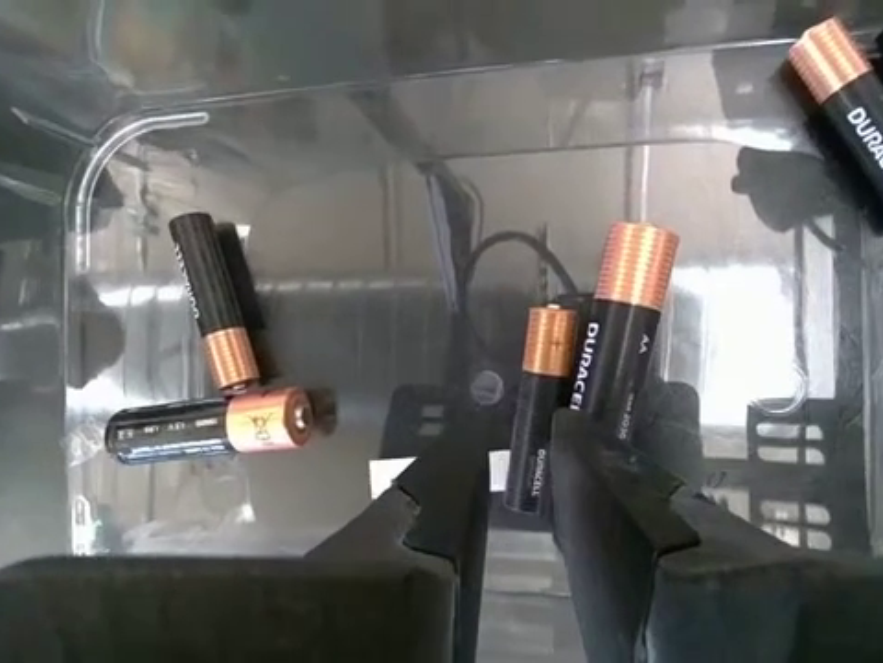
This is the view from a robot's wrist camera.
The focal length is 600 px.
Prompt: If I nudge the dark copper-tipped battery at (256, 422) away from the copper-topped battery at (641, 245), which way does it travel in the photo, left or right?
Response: Left.

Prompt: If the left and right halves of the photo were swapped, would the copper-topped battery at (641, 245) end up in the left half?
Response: Yes.

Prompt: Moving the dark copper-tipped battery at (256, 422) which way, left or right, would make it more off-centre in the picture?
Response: Left.

